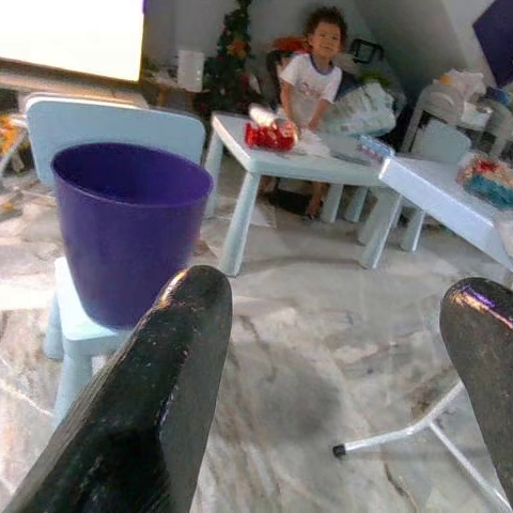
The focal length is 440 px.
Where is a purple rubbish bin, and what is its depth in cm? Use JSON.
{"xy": [144, 181], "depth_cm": 92.1}
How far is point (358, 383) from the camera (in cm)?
131.7
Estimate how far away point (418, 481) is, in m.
1.084
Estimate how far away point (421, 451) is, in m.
1.165
